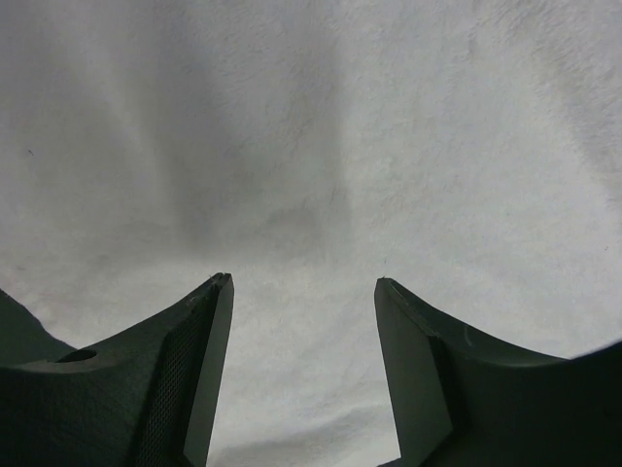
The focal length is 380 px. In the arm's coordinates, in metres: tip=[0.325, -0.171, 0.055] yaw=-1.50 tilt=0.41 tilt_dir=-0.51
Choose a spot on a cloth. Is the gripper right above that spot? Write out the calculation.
Cloth: pixel (309, 150)
Spot straight below the gripper: (284, 232)
Error right in the picture: about 0.012 m
Error up in the picture: about 0.040 m
Picture right, in the arm's axes = (cos(yaw), sin(yaw)) = (cos(-1.50), sin(-1.50)) = (0.071, -0.997)
Picture up, in the arm's axes = (-sin(yaw), cos(yaw)) = (0.997, 0.071)
Move = error right * picture right + error up * picture up = 0.012 * (0.071, -0.997) + 0.040 * (0.997, 0.071) = (0.041, -0.009) m
New position = tip + move = (0.325, -0.171) + (0.041, -0.009) = (0.366, -0.180) m
Distance to move = sqrt(0.041^2 + (-0.009)^2) = 0.042 m
Lined up (within 0.02 m)? 0.042 >= 0.02, so no
